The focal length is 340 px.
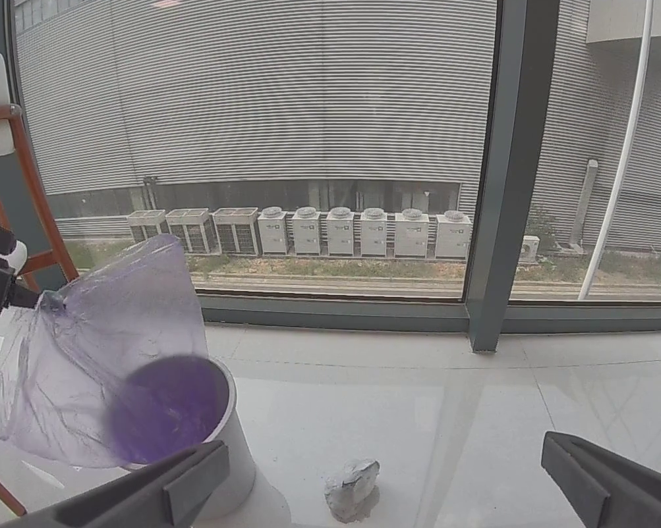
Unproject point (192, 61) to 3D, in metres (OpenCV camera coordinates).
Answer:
(-0.357, -0.498, 0.771)

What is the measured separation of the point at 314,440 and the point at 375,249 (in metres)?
0.515

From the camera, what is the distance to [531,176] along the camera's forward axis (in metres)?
0.609

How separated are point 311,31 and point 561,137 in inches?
25.35

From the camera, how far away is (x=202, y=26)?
72.3 cm

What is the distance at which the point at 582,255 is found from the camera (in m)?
0.825

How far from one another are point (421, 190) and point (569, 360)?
607 millimetres

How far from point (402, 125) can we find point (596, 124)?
49.1cm

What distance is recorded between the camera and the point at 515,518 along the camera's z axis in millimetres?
455

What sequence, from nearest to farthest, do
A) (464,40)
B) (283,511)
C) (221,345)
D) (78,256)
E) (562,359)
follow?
(283,511), (464,40), (562,359), (221,345), (78,256)

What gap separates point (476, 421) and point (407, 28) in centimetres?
87.4

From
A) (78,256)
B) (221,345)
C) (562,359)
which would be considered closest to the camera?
(562,359)

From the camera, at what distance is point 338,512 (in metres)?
0.518

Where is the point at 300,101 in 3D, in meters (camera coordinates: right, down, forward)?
(-0.080, -0.386, 0.781)

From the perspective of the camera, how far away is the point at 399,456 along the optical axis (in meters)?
0.608

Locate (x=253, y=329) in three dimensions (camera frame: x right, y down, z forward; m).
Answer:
(-0.227, 0.188, 0.990)

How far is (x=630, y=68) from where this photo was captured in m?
0.564

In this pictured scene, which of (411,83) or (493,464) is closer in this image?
(493,464)

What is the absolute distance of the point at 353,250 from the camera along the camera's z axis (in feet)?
3.124

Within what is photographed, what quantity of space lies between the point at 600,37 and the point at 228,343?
48.56 inches

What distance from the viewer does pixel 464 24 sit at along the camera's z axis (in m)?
0.623

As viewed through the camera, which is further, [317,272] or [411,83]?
[317,272]

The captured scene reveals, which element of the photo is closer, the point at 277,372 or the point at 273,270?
the point at 277,372
